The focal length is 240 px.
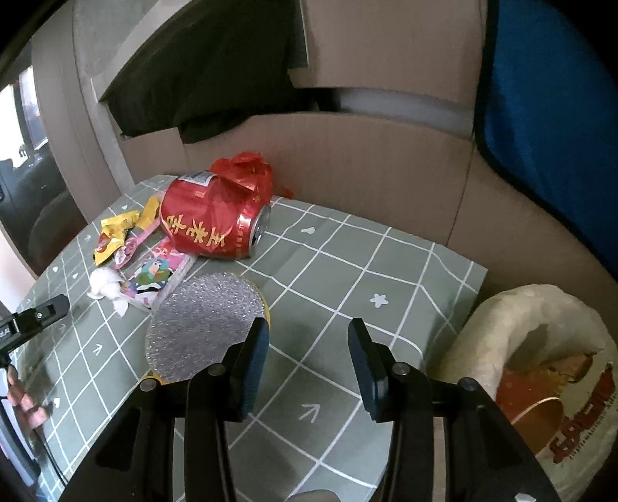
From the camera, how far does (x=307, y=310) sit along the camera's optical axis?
0.182 m

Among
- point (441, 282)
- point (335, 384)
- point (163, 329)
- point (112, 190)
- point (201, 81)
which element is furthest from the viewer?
point (112, 190)

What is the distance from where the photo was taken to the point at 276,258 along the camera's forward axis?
22.5cm

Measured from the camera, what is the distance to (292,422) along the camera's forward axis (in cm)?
12.4

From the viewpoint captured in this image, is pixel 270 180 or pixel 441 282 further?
pixel 270 180

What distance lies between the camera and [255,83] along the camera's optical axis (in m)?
0.189

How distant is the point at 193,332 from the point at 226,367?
10.4 centimetres

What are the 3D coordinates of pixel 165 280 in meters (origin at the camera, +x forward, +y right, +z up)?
(0.189, -0.129, -0.018)

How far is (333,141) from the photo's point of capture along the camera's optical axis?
215mm

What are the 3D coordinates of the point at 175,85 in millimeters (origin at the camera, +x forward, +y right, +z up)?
(241, -198, 263)

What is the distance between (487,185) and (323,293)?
172 millimetres

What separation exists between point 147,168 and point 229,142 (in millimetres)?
414

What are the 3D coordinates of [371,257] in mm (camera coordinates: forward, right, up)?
(213, 59, 4)

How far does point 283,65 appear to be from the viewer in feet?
0.536

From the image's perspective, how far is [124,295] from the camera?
0.181 metres

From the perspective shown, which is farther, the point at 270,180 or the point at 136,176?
the point at 136,176

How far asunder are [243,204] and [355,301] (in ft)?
0.412

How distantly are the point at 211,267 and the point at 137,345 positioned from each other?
0.109 meters

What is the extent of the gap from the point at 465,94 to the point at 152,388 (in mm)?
248

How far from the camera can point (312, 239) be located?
0.238m

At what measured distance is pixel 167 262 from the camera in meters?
0.203

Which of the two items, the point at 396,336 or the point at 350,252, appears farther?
the point at 350,252

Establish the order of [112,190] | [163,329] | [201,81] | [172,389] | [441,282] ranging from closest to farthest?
[172,389], [163,329], [441,282], [201,81], [112,190]
